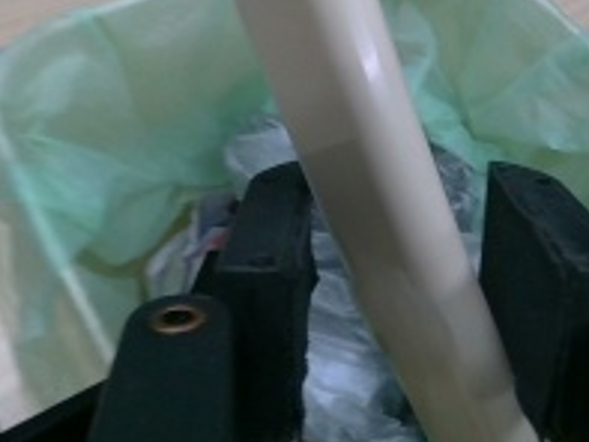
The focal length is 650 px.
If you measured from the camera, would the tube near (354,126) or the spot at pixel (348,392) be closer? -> The tube near (354,126).
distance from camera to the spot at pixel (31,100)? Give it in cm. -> 15.9 cm.
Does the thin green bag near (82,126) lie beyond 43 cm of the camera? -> No.
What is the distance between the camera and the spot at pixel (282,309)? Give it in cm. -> 7.2 cm.
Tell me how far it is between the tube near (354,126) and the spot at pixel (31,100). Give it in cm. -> 10.9 cm.
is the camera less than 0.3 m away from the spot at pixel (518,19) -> Yes.
